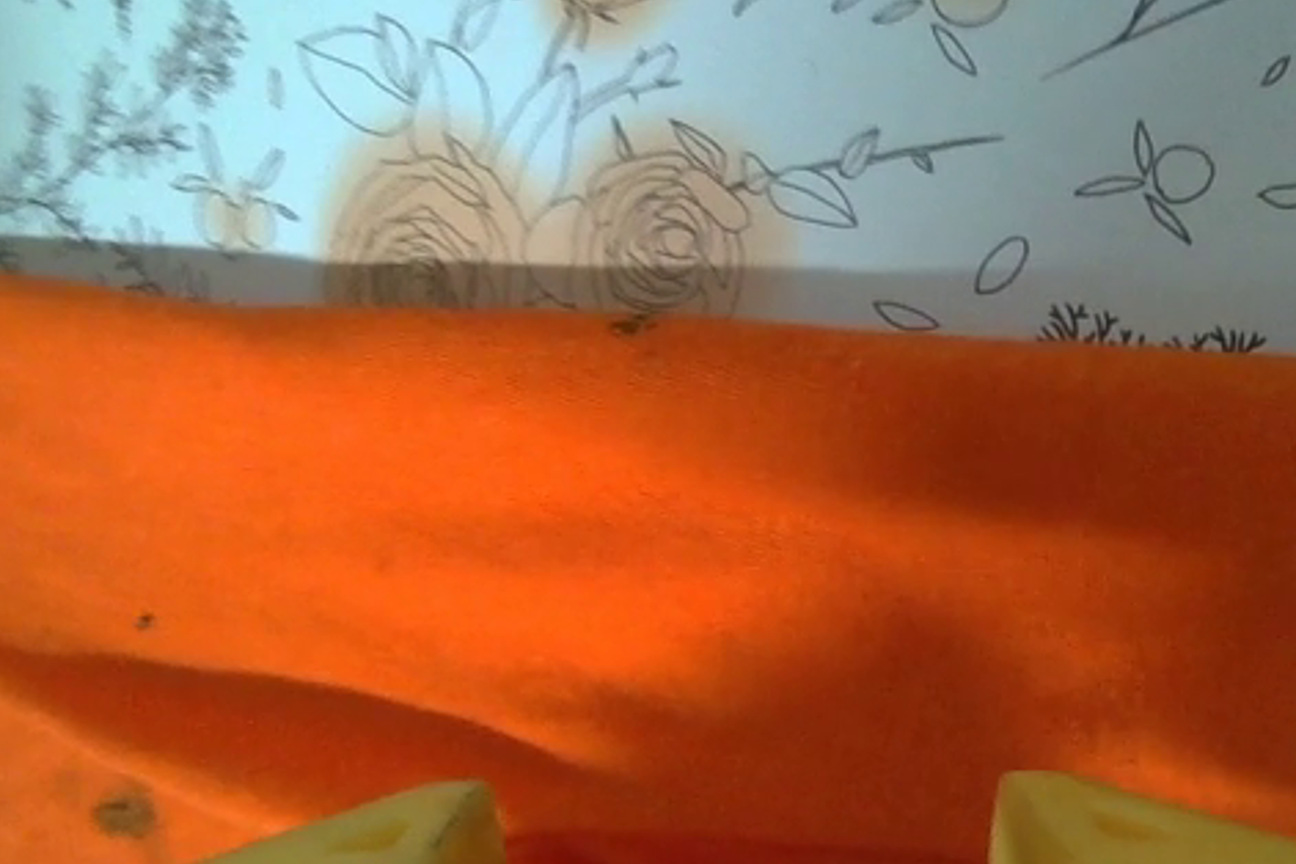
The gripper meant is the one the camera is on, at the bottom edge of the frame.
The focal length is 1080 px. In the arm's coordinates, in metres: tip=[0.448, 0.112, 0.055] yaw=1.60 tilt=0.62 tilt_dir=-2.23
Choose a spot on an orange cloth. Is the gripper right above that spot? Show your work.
Orange cloth: at (741, 595)
Going straight down, the gripper lands at: (888, 711)
Offset right in the picture ≈ -0.018 m
Offset up in the picture ≈ 0.013 m
Picture right, in the arm's axes = (cos(yaw), sin(yaw)) = (cos(1.60), sin(1.60)) = (-0.029, 1.000)
Picture up, in the arm's axes = (-sin(yaw), cos(yaw)) = (-1.000, -0.029)
Move = offset right × picture right + offset up × picture up = -0.018 × (-0.029, 1.000) + 0.013 × (-1.000, -0.029) = (-0.012, -0.018) m
Target = tip + move = (0.448, 0.112) + (-0.012, -0.018) = (0.436, 0.094) m
Distance to move = √((-0.012)² + (-0.018)²) = 0.022 m
Lined up (within 0.02 m)? 0.022 ≥ 0.02, so no
